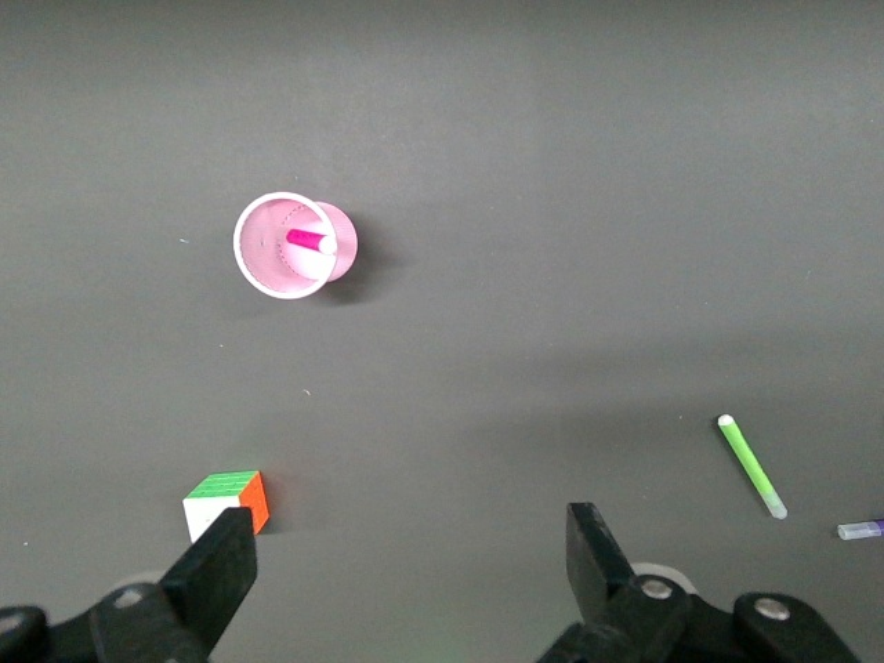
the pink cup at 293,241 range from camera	51.5 centimeters
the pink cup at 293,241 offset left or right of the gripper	left by 13.7 centimeters
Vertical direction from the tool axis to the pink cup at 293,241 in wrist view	up
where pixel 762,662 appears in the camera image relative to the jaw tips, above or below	below
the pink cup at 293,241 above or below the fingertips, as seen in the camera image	above
